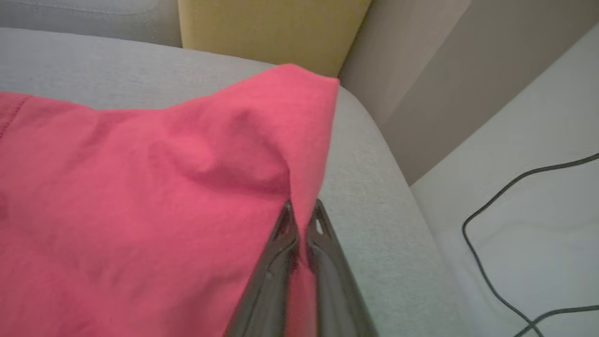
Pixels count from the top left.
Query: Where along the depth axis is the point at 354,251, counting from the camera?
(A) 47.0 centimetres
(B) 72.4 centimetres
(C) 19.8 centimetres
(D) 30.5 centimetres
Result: (C) 19.8 centimetres
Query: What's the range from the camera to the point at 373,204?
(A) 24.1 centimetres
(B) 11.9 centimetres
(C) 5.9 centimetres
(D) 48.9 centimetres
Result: (A) 24.1 centimetres
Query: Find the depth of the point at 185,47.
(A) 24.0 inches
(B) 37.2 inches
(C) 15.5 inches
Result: (C) 15.5 inches
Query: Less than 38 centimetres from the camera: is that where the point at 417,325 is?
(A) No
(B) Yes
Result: (B) Yes
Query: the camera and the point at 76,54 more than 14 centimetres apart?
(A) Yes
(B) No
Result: (A) Yes
